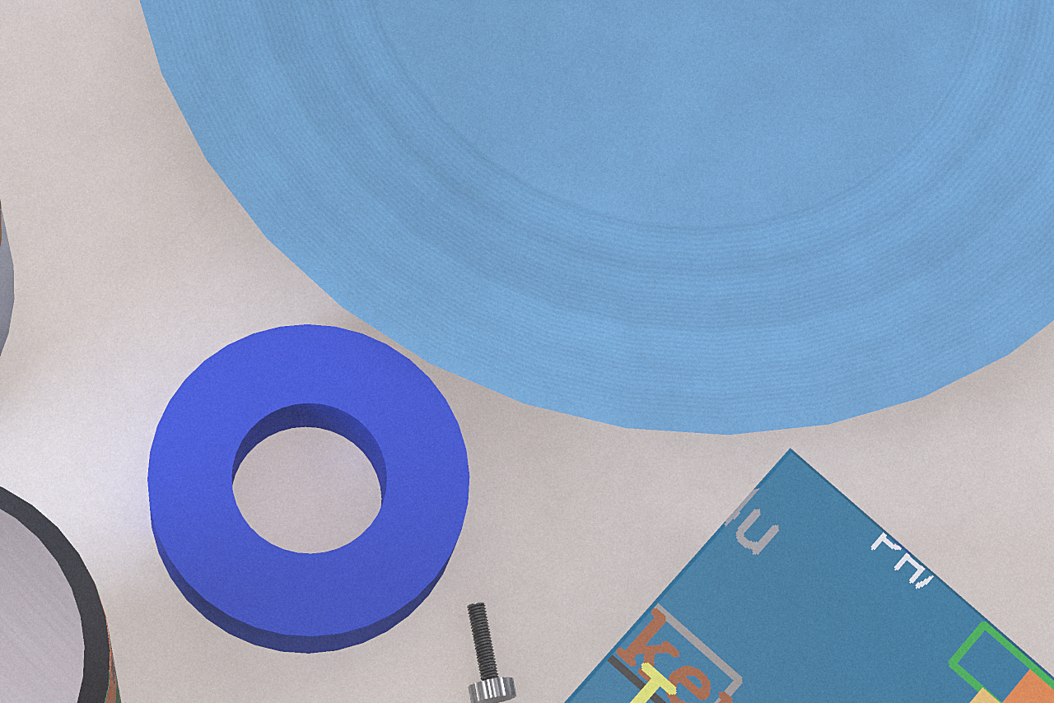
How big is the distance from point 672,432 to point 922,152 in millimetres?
87

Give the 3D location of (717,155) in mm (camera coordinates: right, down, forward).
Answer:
(43, -44, 617)

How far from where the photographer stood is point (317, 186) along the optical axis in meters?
0.591

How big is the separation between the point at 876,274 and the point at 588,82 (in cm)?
7.8

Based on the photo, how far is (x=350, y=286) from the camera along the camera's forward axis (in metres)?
0.581

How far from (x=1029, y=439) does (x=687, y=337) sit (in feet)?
0.267

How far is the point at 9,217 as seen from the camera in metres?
0.599

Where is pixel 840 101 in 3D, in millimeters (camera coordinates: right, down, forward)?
(71, -56, 624)

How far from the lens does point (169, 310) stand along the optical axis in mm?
597

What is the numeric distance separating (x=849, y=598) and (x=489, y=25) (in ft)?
0.568

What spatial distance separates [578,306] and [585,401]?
0.025 meters

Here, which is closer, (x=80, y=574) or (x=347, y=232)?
(x=80, y=574)

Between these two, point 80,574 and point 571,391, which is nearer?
point 80,574

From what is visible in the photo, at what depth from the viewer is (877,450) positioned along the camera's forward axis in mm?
606

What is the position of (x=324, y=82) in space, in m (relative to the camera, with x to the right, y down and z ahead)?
(-0.044, -0.059, 0.605)

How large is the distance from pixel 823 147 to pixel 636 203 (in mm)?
45

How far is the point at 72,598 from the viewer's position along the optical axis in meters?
0.454

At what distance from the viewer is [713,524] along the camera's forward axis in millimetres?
597

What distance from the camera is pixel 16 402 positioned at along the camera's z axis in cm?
58.7

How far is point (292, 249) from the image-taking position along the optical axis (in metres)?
0.581
